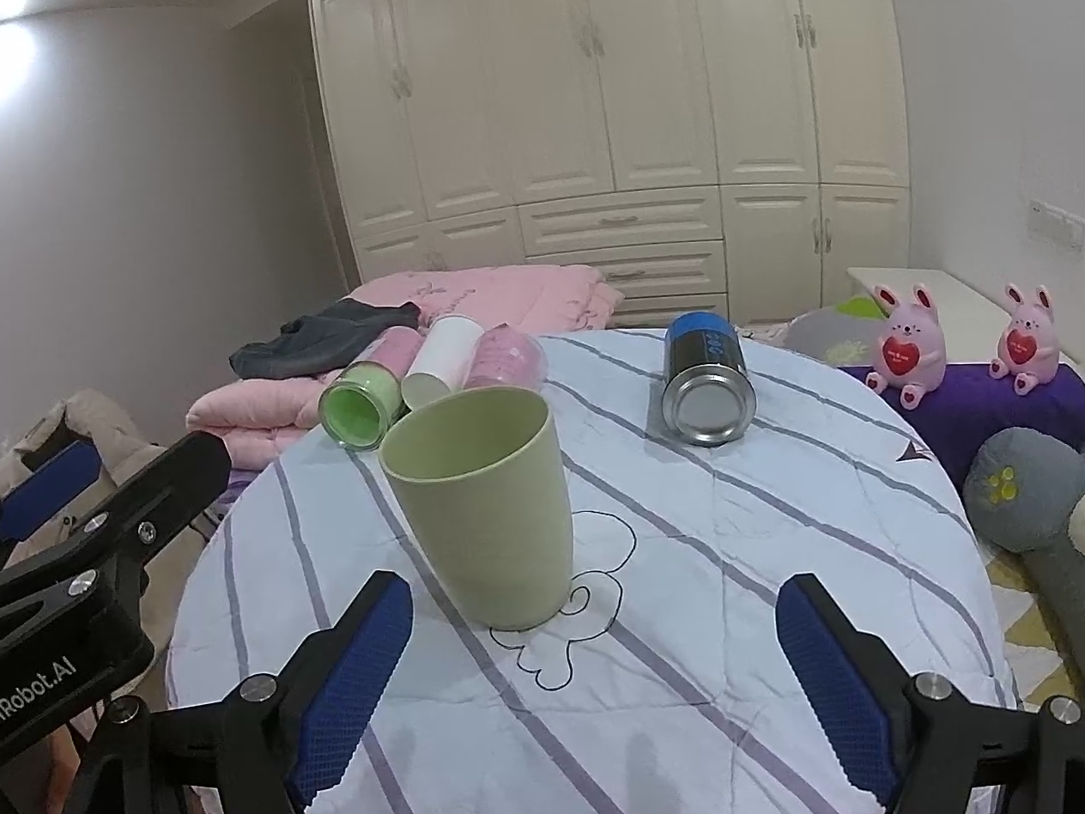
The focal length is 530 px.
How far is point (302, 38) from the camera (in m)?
2.58
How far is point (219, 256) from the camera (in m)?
2.31
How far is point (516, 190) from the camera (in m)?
1.91
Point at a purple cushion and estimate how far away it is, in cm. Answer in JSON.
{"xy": [970, 407], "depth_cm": 61.6}
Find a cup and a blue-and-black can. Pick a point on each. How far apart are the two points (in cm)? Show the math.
Cup: at (483, 485), depth ≈ 19.5 cm
Blue-and-black can: at (708, 396), depth ≈ 34.6 cm
Offset in the image plane ≈ 12.7 cm
Depth offset = 34.6 − 19.5 = 15.1 cm
Straight-line distance = √(offset in the image plane² + depth offset²) = √(12.7² + 15.1²) = 19.7 cm
